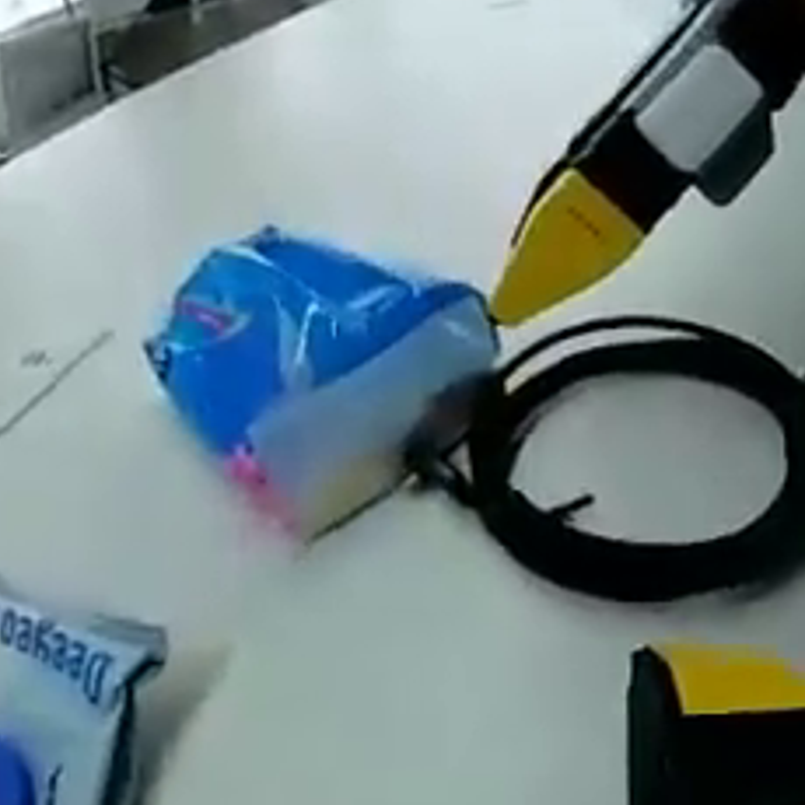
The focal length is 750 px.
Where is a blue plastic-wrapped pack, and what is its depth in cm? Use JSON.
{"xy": [302, 355], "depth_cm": 25.6}
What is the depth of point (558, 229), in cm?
22.2
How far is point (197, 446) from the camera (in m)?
0.318
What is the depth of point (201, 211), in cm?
57.3
